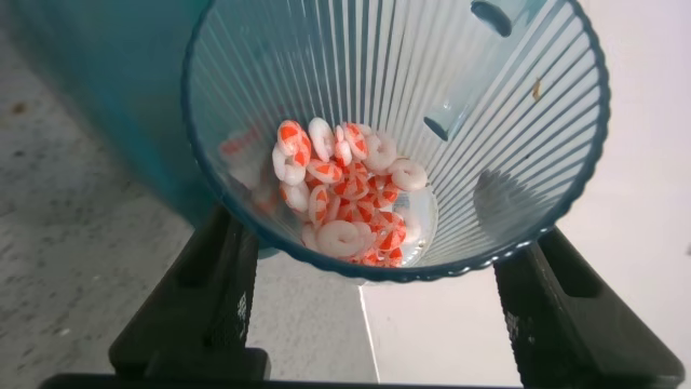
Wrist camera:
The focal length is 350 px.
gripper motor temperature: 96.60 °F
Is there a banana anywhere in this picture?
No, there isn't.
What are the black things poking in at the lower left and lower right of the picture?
The gripper's fingers
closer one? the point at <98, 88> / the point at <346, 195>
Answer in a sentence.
The point at <346, 195> is nearer.
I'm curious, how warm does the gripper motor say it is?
96.60 °F
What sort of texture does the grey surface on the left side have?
It is speckled with small light and dark flecks.
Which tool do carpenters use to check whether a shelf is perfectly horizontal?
A spirit level
